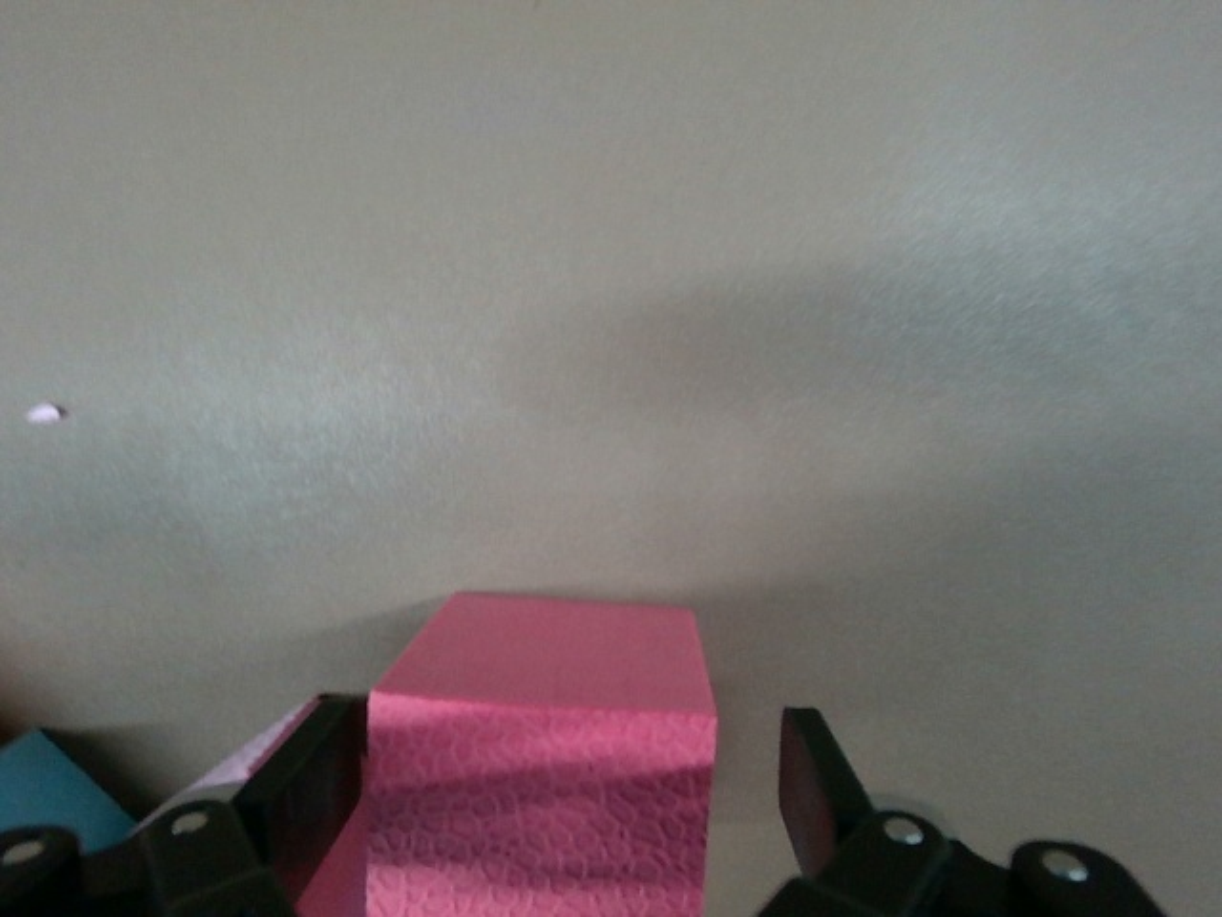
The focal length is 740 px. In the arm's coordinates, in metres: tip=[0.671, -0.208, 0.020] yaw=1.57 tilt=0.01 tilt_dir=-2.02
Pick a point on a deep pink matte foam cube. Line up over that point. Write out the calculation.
Deep pink matte foam cube: at (545, 726)
Spot straight below the gripper: (570, 746)
Gap right in the image ~ -0.001 m
Gap up in the image ~ 0.021 m
Image right, in the arm's axes = (cos(yaw), sin(yaw)) = (cos(1.57), sin(1.57)) = (0.001, 1.000)
Image up, in the arm's axes = (-sin(yaw), cos(yaw)) = (-1.000, 0.001)
Move = gap right * image right + gap up * image up = -0.001 * (0.001, 1.000) + 0.021 * (-1.000, 0.001) = (-0.021, -0.001) m
Goal = tip + move = (0.671, -0.208) + (-0.021, -0.001) = (0.650, -0.209) m
Distance to move = sqrt((-0.021)**2 + (-0.001)**2) = 0.021 m
Already lined up (within 0.02 m)? 0.021 >= 0.02, so no
